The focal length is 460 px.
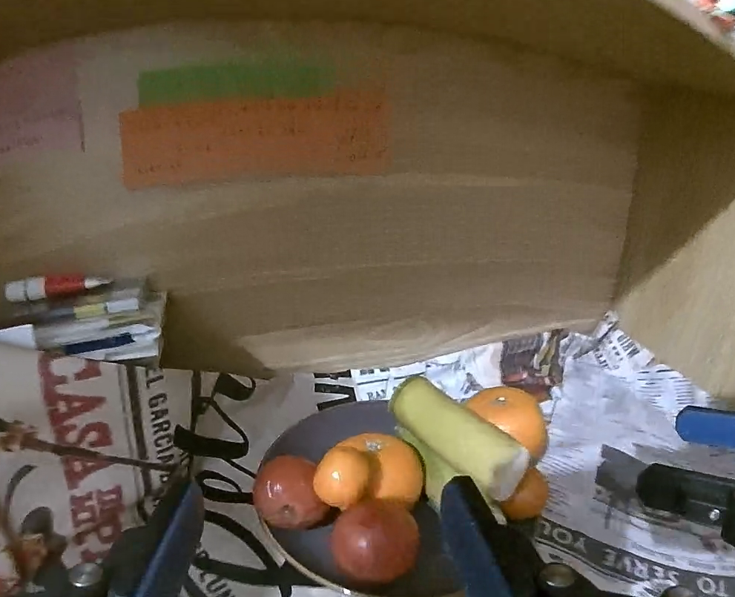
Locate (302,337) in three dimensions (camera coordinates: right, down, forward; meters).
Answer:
(-0.056, 0.033, 0.394)

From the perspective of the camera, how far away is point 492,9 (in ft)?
0.957

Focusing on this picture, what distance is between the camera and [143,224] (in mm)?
312

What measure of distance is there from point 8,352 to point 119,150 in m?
0.167

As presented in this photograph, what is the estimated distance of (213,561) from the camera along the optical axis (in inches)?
8.97

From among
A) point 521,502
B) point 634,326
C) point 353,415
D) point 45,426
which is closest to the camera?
point 45,426

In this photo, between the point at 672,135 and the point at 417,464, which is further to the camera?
the point at 672,135

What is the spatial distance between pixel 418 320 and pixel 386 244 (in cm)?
8.3

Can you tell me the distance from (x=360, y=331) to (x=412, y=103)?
0.205 meters

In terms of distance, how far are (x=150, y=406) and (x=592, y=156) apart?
1.525 feet

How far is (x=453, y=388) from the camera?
44.6 cm

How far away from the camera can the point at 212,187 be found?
32.3 cm

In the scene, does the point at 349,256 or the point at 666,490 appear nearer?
the point at 666,490

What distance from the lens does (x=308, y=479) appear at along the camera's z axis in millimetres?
242

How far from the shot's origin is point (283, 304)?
0.378m

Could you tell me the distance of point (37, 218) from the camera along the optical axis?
0.277 m

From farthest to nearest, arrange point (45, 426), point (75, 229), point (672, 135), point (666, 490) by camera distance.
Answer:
point (672, 135)
point (75, 229)
point (45, 426)
point (666, 490)

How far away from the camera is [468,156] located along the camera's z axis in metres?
0.386

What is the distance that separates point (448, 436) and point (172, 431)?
173 mm

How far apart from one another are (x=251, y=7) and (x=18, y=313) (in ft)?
0.906

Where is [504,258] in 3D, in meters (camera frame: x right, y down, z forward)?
(0.135, -0.042, 0.439)

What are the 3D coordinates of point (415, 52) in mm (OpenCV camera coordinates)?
(43, -202, 333)

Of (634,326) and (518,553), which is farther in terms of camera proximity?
(634,326)
